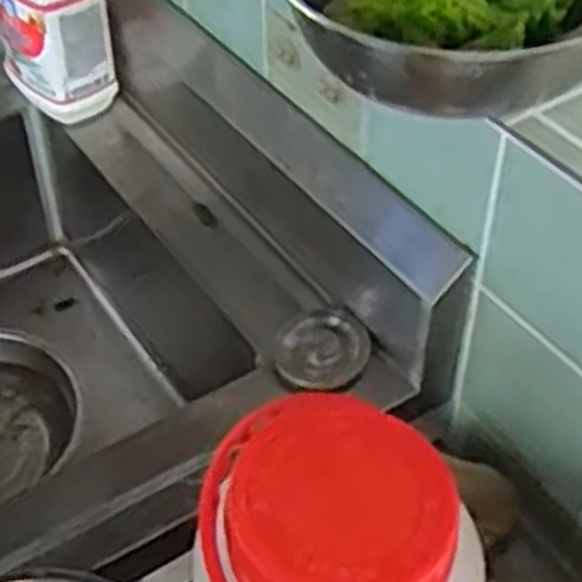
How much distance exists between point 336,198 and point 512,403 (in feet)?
0.71

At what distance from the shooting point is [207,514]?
1.887 feet

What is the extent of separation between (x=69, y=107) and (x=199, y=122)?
0.13 m

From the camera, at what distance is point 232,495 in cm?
56.3

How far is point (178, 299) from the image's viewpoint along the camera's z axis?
1.28 metres

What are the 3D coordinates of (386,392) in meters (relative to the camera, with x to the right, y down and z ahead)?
(0.079, 0.084, 0.850)

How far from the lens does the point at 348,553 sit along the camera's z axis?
21.69 inches

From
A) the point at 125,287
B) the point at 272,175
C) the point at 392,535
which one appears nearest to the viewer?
the point at 392,535

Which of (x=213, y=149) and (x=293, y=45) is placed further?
(x=213, y=149)

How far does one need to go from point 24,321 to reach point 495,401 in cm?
61.8

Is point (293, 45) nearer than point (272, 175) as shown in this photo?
Yes

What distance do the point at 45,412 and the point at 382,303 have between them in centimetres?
44.3

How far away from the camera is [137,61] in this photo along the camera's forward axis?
3.304 feet

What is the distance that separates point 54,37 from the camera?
931mm

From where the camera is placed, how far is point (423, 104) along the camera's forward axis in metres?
0.68

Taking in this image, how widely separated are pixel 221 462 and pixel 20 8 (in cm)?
51.4

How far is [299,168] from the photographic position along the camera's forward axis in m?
0.87

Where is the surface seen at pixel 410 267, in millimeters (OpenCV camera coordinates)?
(90, -17, 787)

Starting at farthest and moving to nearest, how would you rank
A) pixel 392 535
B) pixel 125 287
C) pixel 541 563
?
pixel 125 287 > pixel 541 563 > pixel 392 535

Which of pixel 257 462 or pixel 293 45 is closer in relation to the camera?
pixel 257 462

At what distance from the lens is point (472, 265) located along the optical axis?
0.77m

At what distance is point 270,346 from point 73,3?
0.36m

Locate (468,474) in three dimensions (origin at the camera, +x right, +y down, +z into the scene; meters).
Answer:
(0.137, 0.142, 0.805)
